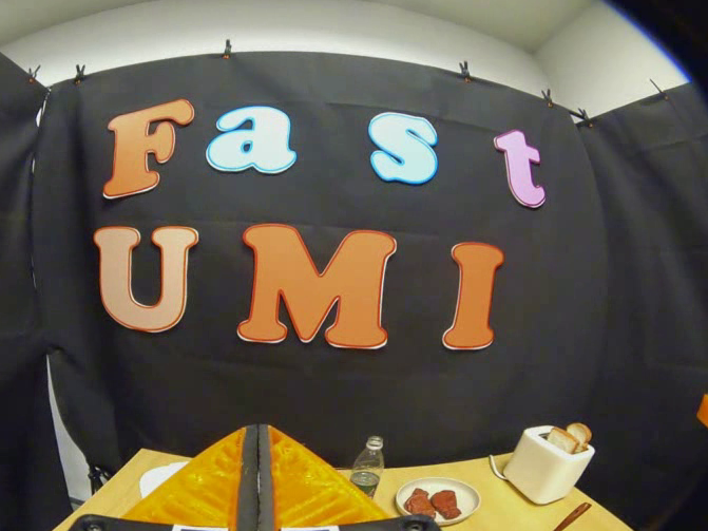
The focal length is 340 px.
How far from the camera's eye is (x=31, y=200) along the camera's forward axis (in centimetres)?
67.0

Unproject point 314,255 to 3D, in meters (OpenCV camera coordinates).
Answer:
(-0.090, -0.025, 0.786)

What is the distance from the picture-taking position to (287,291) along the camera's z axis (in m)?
0.763

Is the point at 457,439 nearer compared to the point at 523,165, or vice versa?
the point at 457,439

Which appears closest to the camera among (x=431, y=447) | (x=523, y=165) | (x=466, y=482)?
(x=466, y=482)

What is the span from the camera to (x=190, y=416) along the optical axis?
73.9 centimetres

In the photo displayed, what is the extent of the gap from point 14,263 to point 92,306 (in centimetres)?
29.6

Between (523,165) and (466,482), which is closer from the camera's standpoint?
(466,482)

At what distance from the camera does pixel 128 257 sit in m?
0.739

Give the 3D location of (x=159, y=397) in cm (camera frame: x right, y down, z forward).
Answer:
(-50.6, 41.0, 73.4)

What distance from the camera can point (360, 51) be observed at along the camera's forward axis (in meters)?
0.936

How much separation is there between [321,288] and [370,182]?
0.330m

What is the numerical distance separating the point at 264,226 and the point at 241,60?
63.5 cm

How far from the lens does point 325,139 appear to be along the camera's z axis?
2.740ft

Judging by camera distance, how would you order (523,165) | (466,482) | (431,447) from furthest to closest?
(523,165) → (431,447) → (466,482)

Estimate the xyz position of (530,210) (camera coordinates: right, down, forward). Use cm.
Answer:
(54.6, -19.0, 91.4)

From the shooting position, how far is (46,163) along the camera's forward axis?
2.276 feet

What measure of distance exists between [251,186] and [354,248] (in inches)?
12.06

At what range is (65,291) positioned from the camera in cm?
71.4

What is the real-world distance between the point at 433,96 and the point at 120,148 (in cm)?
96.2

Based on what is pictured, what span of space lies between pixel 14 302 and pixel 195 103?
0.845 meters

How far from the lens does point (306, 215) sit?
0.800 meters
